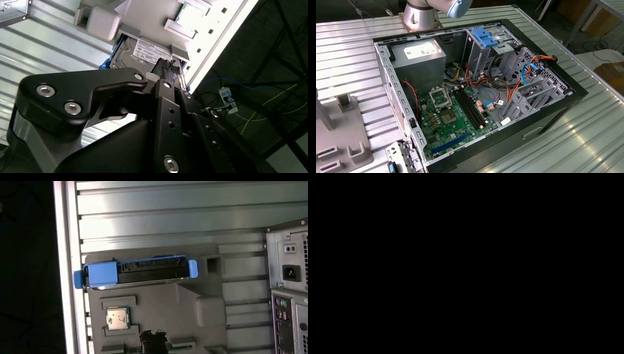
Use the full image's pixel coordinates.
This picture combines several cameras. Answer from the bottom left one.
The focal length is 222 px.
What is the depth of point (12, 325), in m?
1.149
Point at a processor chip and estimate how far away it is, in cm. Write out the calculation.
Position in the image: (117, 319)
Edges: (117, 307), (118, 329)
Apparent size = sqrt((118 - 117)^2 + (329 - 307)^2) = 22 px
Physical size ≈ 3.4 cm
Distance = focal length * physical size / apparent size = 222 * 3.4 / 22 = 34.3 cm
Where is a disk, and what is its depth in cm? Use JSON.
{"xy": [138, 272], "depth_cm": 20.5}
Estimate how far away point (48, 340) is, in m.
1.161
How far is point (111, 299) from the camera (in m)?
0.341
